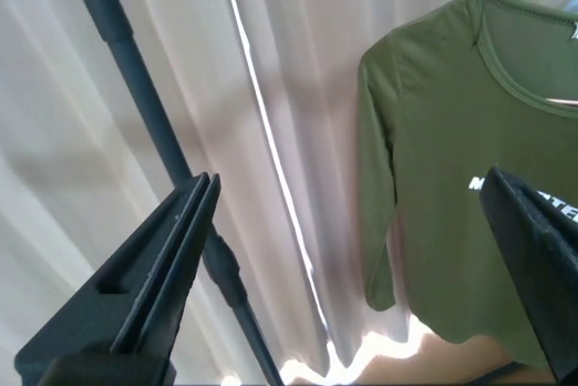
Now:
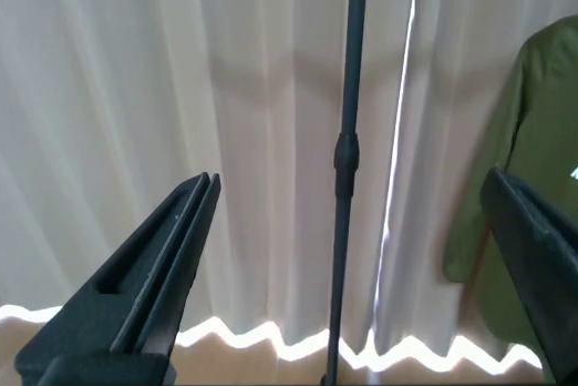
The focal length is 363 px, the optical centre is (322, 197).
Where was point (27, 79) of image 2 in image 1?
out of view
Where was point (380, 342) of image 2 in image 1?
[342, 354]
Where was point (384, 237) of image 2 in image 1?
[309, 269]
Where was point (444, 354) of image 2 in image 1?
[404, 339]
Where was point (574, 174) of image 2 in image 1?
[472, 186]
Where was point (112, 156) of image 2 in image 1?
out of view
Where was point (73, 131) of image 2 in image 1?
out of view
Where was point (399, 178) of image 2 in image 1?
[297, 215]
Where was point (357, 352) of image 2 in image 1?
[323, 376]
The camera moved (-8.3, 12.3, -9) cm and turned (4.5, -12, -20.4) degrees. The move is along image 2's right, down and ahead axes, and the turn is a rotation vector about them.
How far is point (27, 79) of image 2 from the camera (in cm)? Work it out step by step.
Match in image 1: out of view, so can't triangulate
Estimated depth ≈ 74.9 cm
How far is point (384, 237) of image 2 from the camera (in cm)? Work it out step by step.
Match in image 1: (309, 269)
Lens distortion: small
Corrected for the turn = (309, 269) rotated by (-4.5, 12, 20.4) degrees = (354, 304)
Shift in y = 304 − 237 = 67 px
Pixels from centre = 304 − 197 = 107 px
Depth = (focal length × move down − pixels from centre × move ahead) ÷ shift = (363 × 12.3 − 107 × (-9)) ÷ 67 = (4464.9 − (-963)) ÷ 67 = 5427.9 ÷ 67 = 81.0 cm
